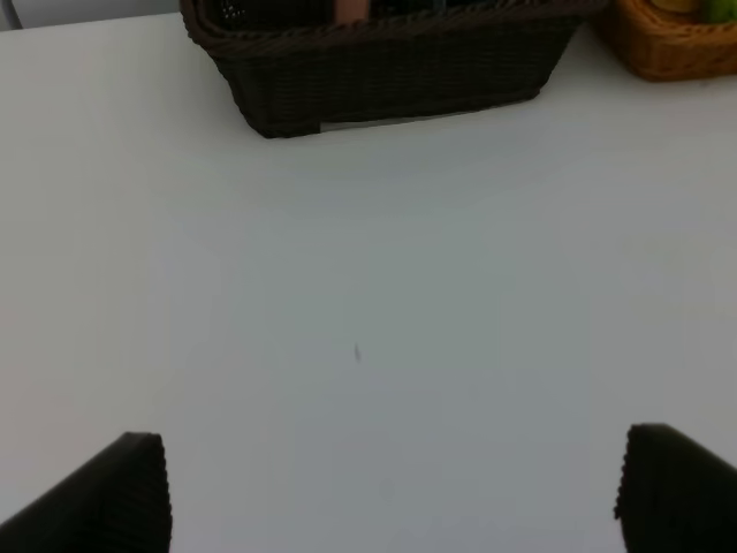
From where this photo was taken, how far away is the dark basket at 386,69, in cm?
47.9 cm
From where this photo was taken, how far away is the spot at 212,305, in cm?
43.8 cm
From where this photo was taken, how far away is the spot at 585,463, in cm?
37.6 cm
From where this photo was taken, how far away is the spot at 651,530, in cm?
11.2 cm
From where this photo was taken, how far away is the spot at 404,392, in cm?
40.2 cm
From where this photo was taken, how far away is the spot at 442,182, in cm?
50.2 cm
